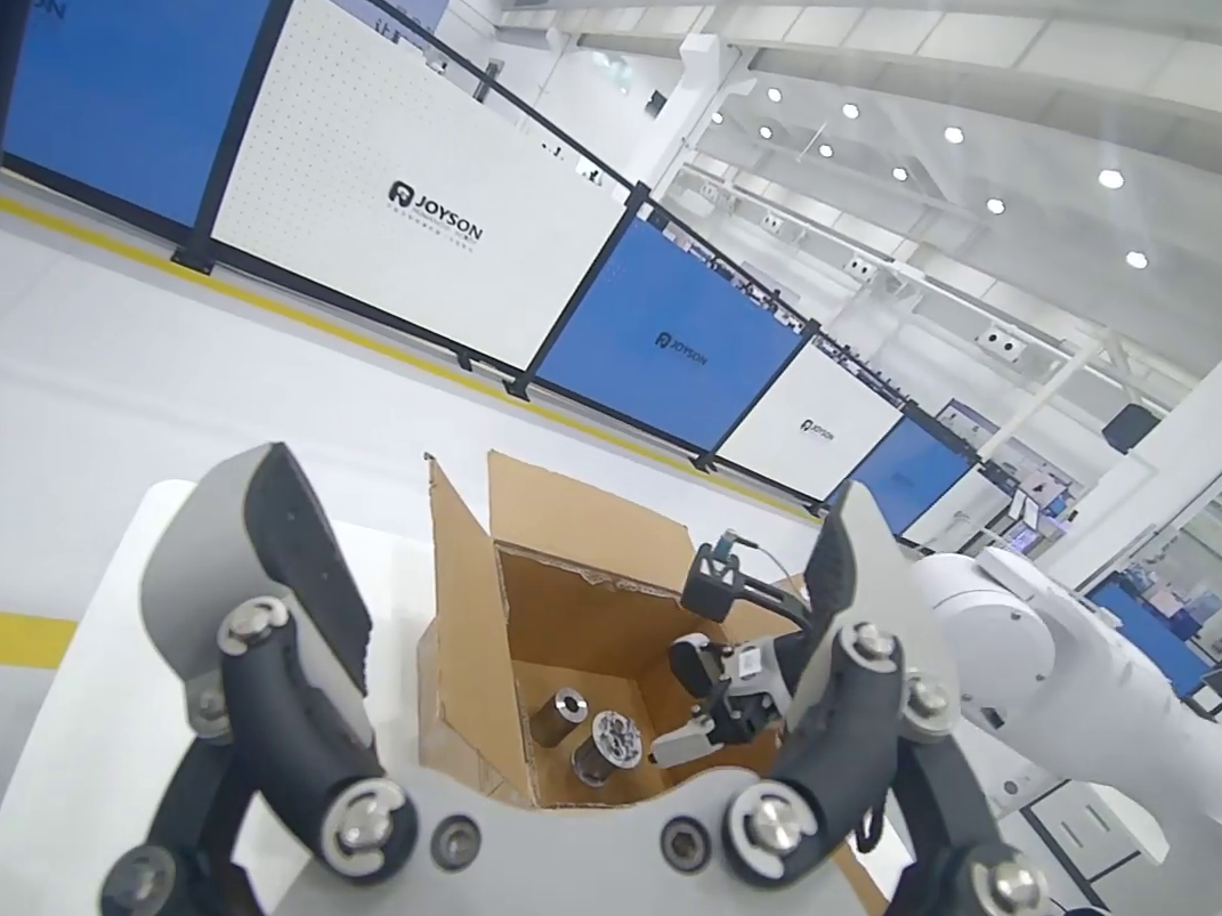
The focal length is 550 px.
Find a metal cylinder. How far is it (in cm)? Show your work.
Position in the image: (612, 746)
Edge pixels: (589, 785), (630, 719)
Apparent size = √((630 − 589)² + (785 − 719)²) = 78 px
Real size ≈ 7.4 cm
Distance from the camera = focal length × real size / apparent size = 550 × 7.4 / 78 = 52.2 cm
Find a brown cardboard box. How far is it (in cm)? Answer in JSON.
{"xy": [572, 591], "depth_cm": 56.3}
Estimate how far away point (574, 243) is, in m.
2.474
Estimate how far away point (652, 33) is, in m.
6.031
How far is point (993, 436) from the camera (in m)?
5.491
